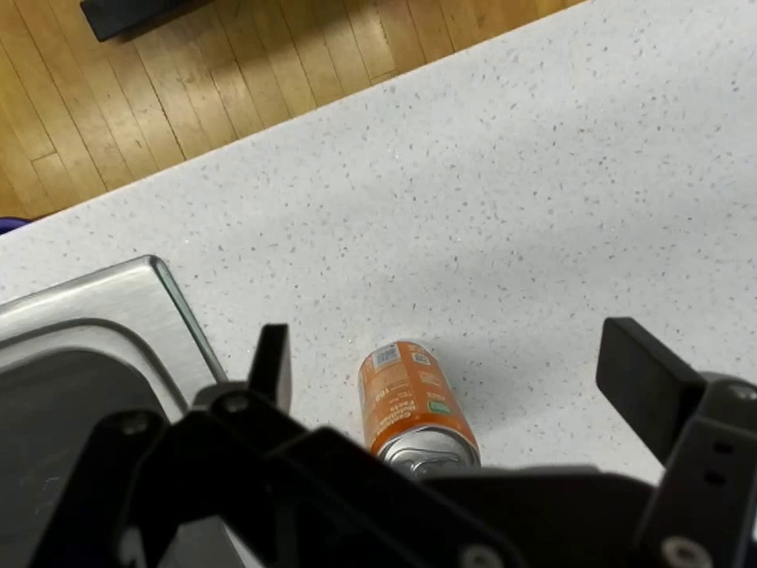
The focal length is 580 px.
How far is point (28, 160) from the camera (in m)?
1.18
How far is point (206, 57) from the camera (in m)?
1.13
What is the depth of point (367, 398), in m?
0.33
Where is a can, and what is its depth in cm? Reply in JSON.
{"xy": [405, 390], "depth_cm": 30.7}
